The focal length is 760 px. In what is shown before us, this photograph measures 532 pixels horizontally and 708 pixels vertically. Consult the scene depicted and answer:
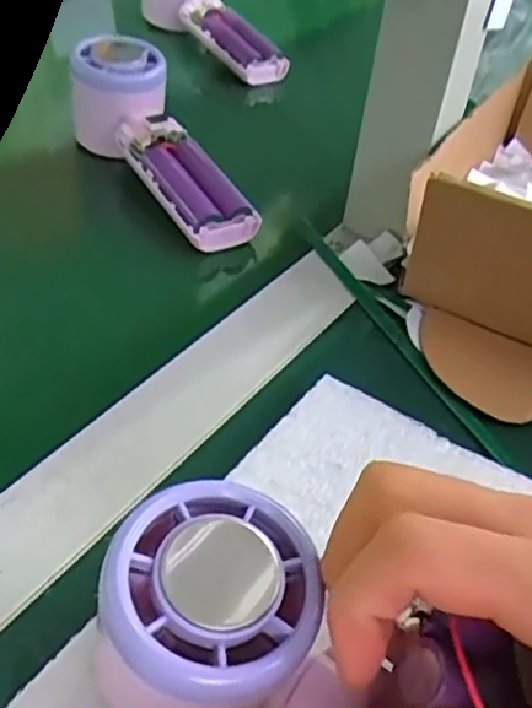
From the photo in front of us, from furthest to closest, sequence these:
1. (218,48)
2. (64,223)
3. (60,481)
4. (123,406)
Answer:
(64,223) > (218,48) > (123,406) > (60,481)

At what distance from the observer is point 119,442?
305 mm

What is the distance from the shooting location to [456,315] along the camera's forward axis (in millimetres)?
378

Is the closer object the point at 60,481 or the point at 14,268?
the point at 60,481

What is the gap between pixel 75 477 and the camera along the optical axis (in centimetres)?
28.6

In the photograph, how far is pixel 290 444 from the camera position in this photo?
0.29 meters

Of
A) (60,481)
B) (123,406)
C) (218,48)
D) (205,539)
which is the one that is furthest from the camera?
(218,48)

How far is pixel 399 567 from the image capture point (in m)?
0.16

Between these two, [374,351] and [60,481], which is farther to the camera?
[374,351]

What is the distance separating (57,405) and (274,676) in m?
0.68

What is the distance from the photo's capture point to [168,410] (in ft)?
1.06

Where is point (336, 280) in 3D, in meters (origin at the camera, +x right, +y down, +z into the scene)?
(0.037, -0.038, 0.396)

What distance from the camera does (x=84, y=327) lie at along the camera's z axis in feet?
2.58

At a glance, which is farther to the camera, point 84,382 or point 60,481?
point 84,382

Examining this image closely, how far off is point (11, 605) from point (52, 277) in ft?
1.84

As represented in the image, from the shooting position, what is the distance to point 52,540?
0.871 feet

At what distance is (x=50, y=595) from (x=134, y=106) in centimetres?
30.5

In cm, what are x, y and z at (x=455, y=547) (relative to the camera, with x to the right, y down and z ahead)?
(4.1, 4.2, 16.3)

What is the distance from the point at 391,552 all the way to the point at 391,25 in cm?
27.8

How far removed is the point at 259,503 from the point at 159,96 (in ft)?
1.08

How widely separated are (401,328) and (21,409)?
569 mm

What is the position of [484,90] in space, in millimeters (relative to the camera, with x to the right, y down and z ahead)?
(159, -192, 555)

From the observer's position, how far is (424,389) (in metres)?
0.34
